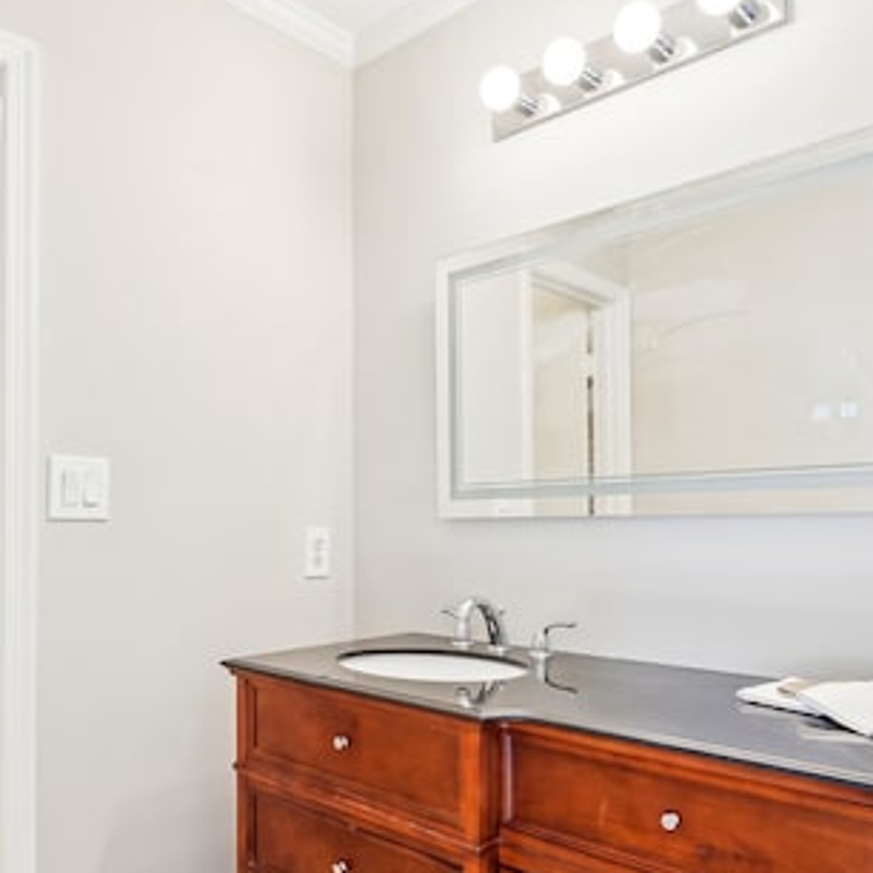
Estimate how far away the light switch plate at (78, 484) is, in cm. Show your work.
Edge pixels: (78, 455), (78, 522)
True span ≈ 13.0 cm
Span in pixels = 522 - 455 = 67 px
Focal length ≈ 810 px
Distance from the camera = focal length * true span / span in pixels = 810 * 13.0 / 67 = 157.2 cm
